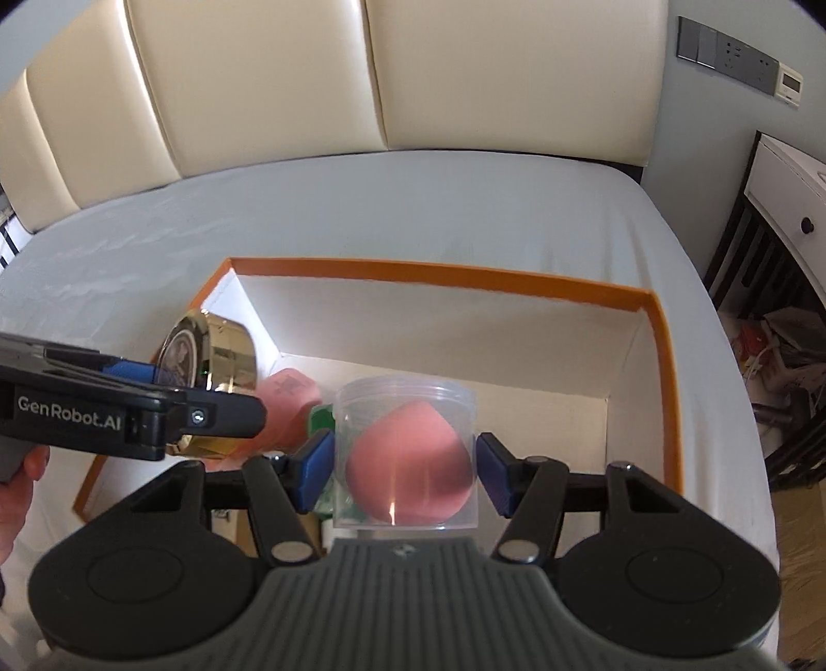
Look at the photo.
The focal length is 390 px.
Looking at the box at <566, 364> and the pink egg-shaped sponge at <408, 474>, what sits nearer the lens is the pink egg-shaped sponge.
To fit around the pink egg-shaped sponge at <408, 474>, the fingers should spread 4 centimetres.
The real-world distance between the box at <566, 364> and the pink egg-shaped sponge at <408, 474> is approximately 18 centimetres.
